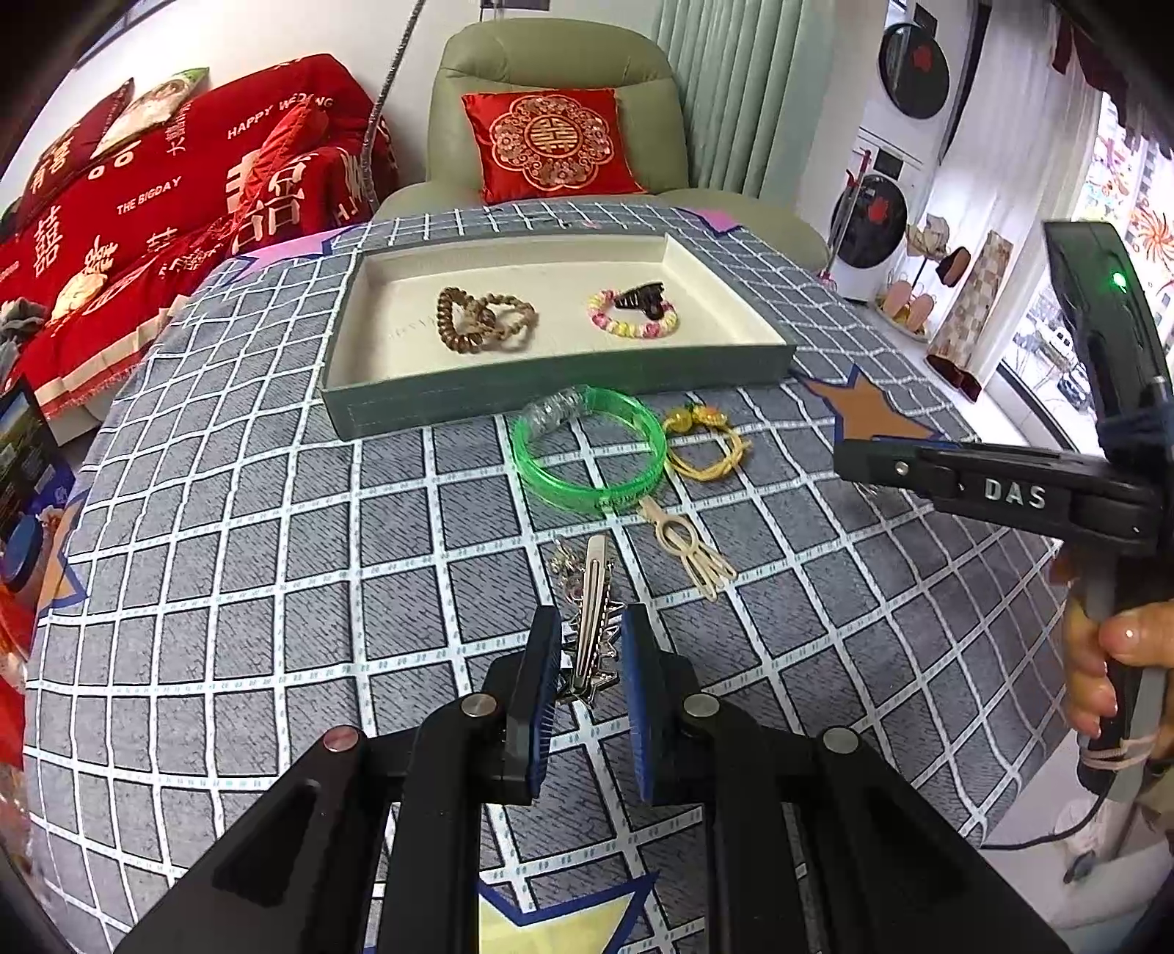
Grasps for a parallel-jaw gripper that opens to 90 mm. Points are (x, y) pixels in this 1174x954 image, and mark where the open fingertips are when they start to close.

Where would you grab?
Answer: [[575, 306], [688, 327]]

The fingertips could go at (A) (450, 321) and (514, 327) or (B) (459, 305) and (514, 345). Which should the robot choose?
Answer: B

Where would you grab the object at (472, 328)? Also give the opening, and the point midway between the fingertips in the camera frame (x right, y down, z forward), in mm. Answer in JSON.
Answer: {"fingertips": [[431, 318], [535, 331]], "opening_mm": 77, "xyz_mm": [-76, -122, 287]}

